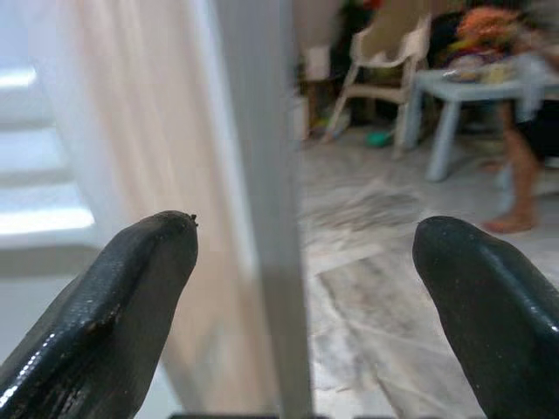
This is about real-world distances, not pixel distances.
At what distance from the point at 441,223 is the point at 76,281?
85mm

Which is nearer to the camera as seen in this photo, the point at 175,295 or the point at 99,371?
the point at 99,371

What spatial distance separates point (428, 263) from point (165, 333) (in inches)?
2.75

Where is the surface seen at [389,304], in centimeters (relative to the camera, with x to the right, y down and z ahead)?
(34.9, 30.4, 114.3)

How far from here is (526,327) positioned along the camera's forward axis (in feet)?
0.20

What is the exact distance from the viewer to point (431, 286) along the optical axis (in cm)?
9.5

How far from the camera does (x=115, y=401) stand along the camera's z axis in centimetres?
6.4

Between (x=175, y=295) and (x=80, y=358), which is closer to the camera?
(x=80, y=358)

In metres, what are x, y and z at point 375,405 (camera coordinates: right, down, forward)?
(0.237, 0.496, 0.896)

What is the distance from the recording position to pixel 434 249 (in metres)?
0.09

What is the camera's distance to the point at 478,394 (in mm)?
77

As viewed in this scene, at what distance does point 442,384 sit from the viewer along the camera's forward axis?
0.93 metres

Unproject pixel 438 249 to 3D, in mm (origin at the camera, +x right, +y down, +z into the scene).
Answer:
(40, 10, 90)

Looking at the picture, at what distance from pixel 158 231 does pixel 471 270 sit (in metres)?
0.07

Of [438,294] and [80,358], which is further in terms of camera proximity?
[438,294]

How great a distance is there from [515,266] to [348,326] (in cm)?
108.2

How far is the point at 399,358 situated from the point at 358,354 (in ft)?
0.37

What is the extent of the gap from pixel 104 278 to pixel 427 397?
3.419 ft

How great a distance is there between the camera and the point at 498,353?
0.225 ft

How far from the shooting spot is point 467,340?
7.9 cm

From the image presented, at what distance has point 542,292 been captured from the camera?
2.44 inches
